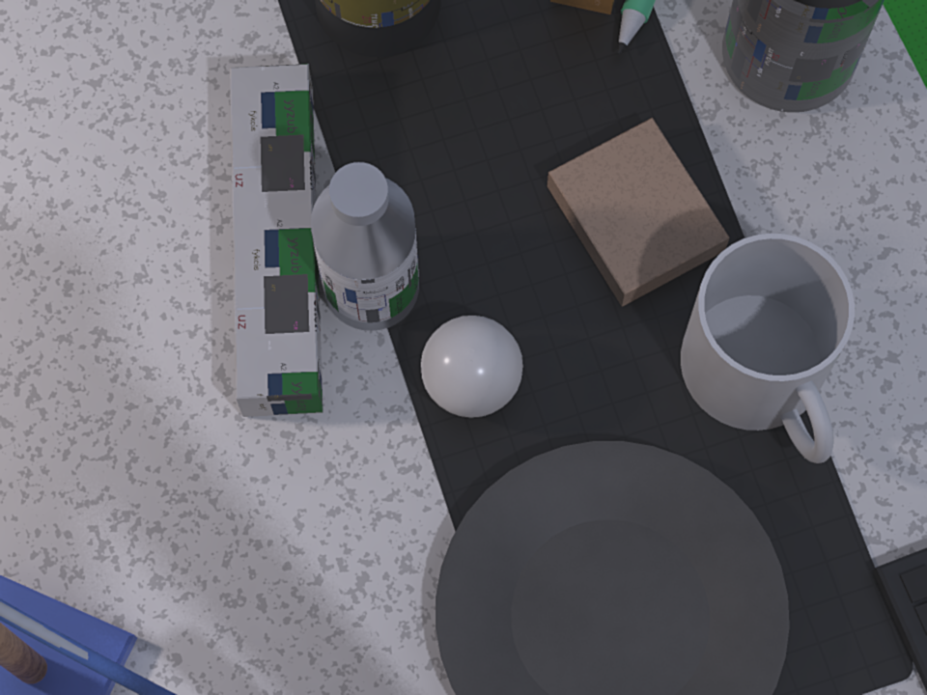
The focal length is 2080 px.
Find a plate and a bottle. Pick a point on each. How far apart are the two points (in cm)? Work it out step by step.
Plate: pixel (611, 582), depth ≈ 114.4 cm
Bottle: pixel (366, 248), depth ≈ 108.4 cm
Gap across the image ≈ 22.5 cm
Depth gap = 114.4 - 108.4 = 6.0 cm
Distance = √(gap across the image² + depth gap²) = √(22.5² + 6.0²) = 23.3 cm
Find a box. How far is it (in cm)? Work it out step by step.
Location: (637, 211)
Edge pixels: (597, 146), (677, 275)
Size in pixels = √((677 - 597)² + (275 - 146)²) = 152 px
Real size ≈ 8.9 cm
Distance = focal length × real size / size in pixels = 2080 × 8.9 / 152 = 121.8 cm
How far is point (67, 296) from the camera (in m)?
1.201
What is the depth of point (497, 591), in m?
1.139
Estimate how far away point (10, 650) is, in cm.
103.6
